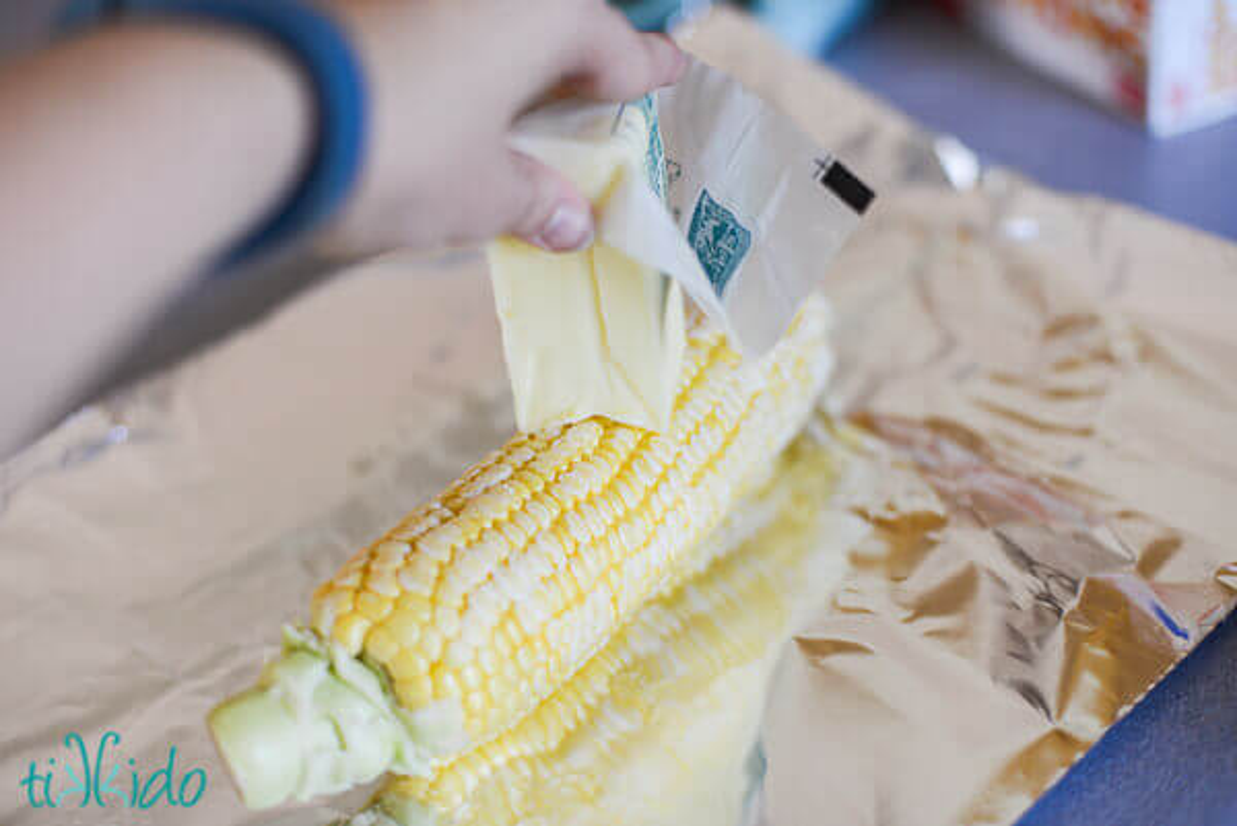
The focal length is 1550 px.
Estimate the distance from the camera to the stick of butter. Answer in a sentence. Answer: It's 35.8 cm away.
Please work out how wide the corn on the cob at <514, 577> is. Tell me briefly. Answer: About 5.0 cm.
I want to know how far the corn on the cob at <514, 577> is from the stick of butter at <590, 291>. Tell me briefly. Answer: roughly 6.8 cm
